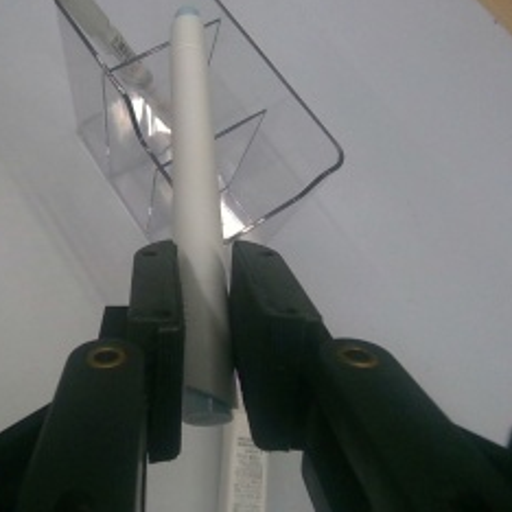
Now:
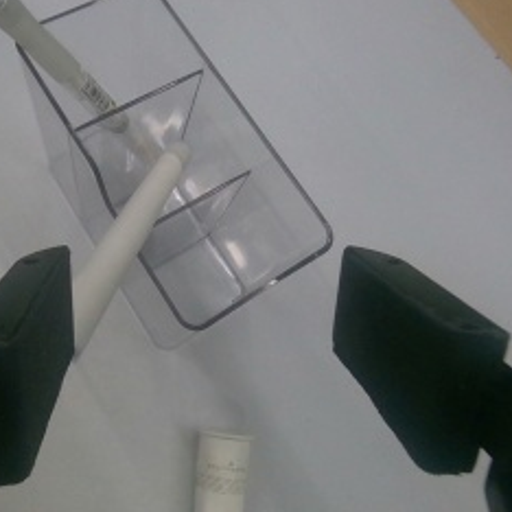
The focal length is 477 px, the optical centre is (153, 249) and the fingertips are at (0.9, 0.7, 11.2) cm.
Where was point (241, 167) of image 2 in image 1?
[258, 108]
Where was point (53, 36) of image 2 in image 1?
out of view
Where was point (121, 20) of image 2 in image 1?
out of view
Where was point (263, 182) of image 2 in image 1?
[278, 119]
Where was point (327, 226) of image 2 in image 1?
[338, 148]
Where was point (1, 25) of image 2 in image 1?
out of view
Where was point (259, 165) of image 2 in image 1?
[275, 102]
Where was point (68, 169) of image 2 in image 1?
[100, 127]
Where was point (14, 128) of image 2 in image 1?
[43, 99]
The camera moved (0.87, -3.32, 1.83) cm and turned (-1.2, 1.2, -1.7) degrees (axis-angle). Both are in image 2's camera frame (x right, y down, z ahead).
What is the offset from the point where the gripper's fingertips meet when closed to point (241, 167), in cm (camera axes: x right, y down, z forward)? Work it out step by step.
In image 1: (258, 108)
Lens distortion: small
Corrected for the turn = (258, 108) rotated by (1.2, -1.2, 1.7) degrees = (252, 101)
Parallax in y = 101 - 167 = -66 px
Pixels from centre = 101 - 249 = -148 px
Depth = (focal length * move down - pixels from centre * move ahead) / parallax = (477 * (-3.32) - (-148) * 1.83) / (-66) = (-1583.64 - (-270.84)) / (-66) = -1312.8 / (-66) = 19.9 cm
Right of the camera = (x - centre x) * depth / focal length = (241 - 153) * 19.9 / 477 = 3.7 cm
Down from the camera = (y - centre y) * depth / focal length = (167 - 249) * 19.9 / 477 = -3.4 cm
From the fingertips = (right, down, depth) - fingertips = (3.7, -3.4, 19.9) - (0.9, 0.7, 11.2) = (2.8, -4.1, 8.7) cm
Between the fingers? no
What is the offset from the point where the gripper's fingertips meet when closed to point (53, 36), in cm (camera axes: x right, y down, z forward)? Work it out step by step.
In image 1: out of view, so can't triangulate
Estimated depth ~ 17.6 cm
Right of the camera = (x - centre x) * depth / focal length = (53 - 153) * 17.6 / 477 = -3.7 cm
Down from the camera = (y - centre y) * depth / focal length = (36 - 249) * 17.6 / 477 = -7.9 cm
From the fingertips = (right, down, depth) - fingertips = (-3.7, -7.9, 17.6) - (0.9, 0.7, 11.2) = (-4.6, -8.6, 6.4) cm
Between the fingers? no
